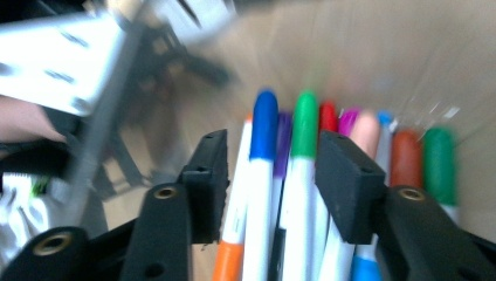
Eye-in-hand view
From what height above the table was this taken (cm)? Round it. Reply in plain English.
It's 19 centimeters up.
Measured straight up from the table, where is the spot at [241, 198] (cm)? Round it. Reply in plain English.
Its height is 4 centimeters.
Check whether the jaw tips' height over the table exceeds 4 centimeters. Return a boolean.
true
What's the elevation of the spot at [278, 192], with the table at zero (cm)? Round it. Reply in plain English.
It's 3 centimeters up.
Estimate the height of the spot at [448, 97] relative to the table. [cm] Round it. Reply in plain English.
It's 0 centimeters up.
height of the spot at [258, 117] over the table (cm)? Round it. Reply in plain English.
Its height is 4 centimeters.
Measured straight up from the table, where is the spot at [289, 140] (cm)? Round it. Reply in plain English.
It's 3 centimeters up.
